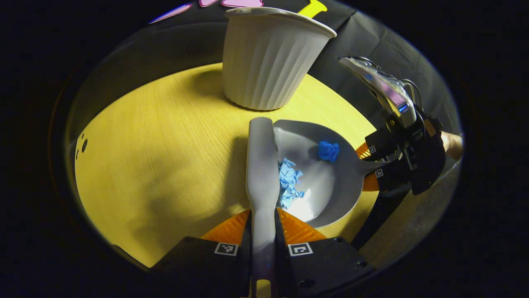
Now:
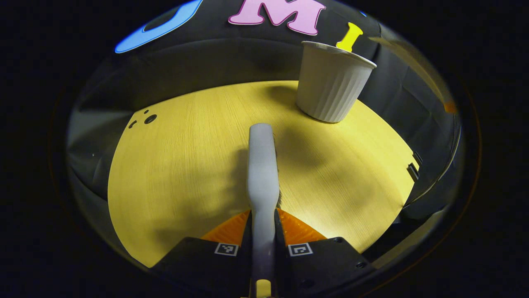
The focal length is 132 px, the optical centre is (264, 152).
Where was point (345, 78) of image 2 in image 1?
[257, 52]
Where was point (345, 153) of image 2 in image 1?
hidden
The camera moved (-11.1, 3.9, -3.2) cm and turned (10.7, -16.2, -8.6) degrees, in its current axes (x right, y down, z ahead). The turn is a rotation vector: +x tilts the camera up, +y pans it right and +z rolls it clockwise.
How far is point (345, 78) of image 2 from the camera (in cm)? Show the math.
Match in image 1: (257, 52)
Lens distortion: too large to triangulate
Depth by eye ~ 19.2 cm
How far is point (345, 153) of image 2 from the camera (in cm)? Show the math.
Match in image 1: hidden, so can't triangulate
Depth by eye ~ 25.3 cm
